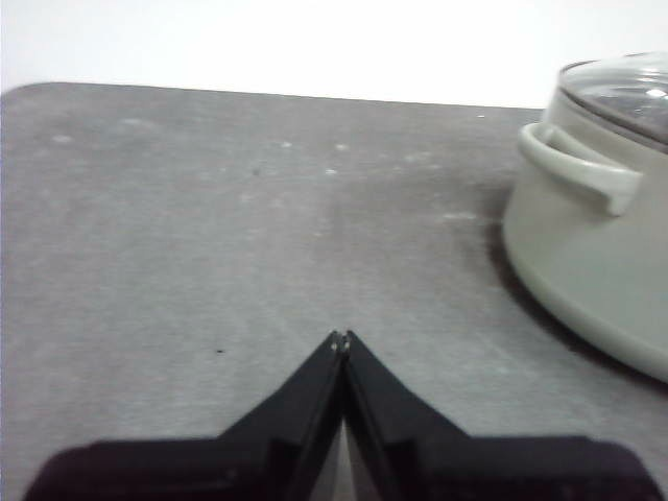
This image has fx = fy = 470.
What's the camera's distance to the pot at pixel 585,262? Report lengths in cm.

26.8cm.

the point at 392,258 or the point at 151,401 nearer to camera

The point at 151,401.

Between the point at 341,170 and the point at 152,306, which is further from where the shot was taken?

The point at 341,170.

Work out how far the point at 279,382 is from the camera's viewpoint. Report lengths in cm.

25.8cm.

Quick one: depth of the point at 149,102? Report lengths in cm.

62.0cm.

